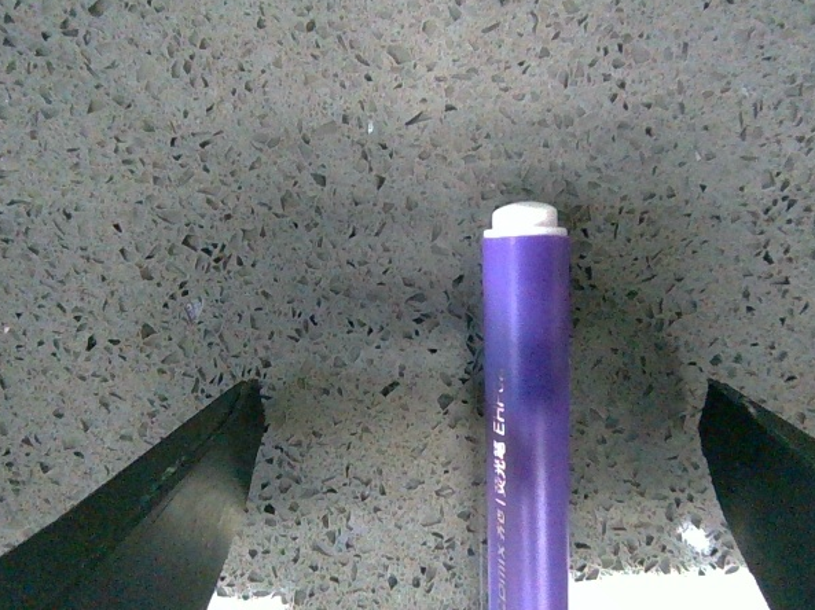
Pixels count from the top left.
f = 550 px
fingertips to the purple pen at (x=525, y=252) under 0.067 metres? (yes/no)
yes
